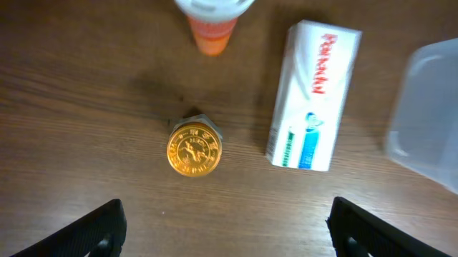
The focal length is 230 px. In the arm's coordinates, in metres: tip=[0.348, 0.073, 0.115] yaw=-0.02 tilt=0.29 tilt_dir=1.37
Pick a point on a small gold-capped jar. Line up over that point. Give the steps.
Small gold-capped jar: at (195, 145)
Where the gripper would land: (222, 158)
Gap right in the picture ~ -0.020 m
Gap up in the picture ~ 0.010 m
Picture right, in the arm's axes = (cos(yaw), sin(yaw)) = (cos(-0.02), sin(-0.02)) = (1.000, -0.020)
Picture up, in the arm's axes = (-sin(yaw), cos(yaw)) = (0.020, 1.000)
Move = gap right * picture right + gap up * picture up = -0.020 * (1.000, -0.020) + 0.010 * (0.020, 1.000) = (-0.020, 0.010) m
Goal = tip + move = (0.348, 0.073) + (-0.020, 0.010) = (0.328, 0.083) m
Distance to move = sqrt((-0.020)**2 + 0.010**2) = 0.022 m
Lined up already (within 0.02 m)? 0.022 >= 0.02, so no
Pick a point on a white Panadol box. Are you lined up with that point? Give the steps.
White Panadol box: at (322, 46)
Where the gripper would land: (222, 158)
Gap right in the picture ~ 0.079 m
Gap up in the picture ~ 0.085 m
Picture right, in the arm's axes = (cos(yaw), sin(yaw)) = (cos(-0.02), sin(-0.02)) = (1.000, -0.020)
Picture up, in the arm's axes = (-sin(yaw), cos(yaw)) = (0.020, 1.000)
Move = gap right * picture right + gap up * picture up = 0.079 * (1.000, -0.020) + 0.085 * (0.020, 1.000) = (0.081, 0.083) m
Goal = tip + move = (0.348, 0.073) + (0.081, 0.083) = (0.429, 0.156) m
Distance to move = sqrt(0.081**2 + 0.083**2) = 0.116 m
Lined up (within 0.02 m)? 0.116 >= 0.02, so no
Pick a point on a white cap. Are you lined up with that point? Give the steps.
White cap: at (212, 11)
Where the gripper would land: (222, 158)
Gap right in the picture ~ -0.006 m
Gap up in the picture ~ 0.074 m
Picture right, in the arm's axes = (cos(yaw), sin(yaw)) = (cos(-0.02), sin(-0.02)) = (1.000, -0.020)
Picture up, in the arm's axes = (-sin(yaw), cos(yaw)) = (0.020, 1.000)
Move = gap right * picture right + gap up * picture up = -0.006 * (1.000, -0.020) + 0.074 * (0.020, 1.000) = (-0.005, 0.074) m
Goal = tip + move = (0.348, 0.073) + (-0.005, 0.074) = (0.343, 0.147) m
Distance to move = sqrt((-0.005)**2 + 0.074**2) = 0.074 m
Lined up (within 0.02 m)? 0.074 >= 0.02, so no
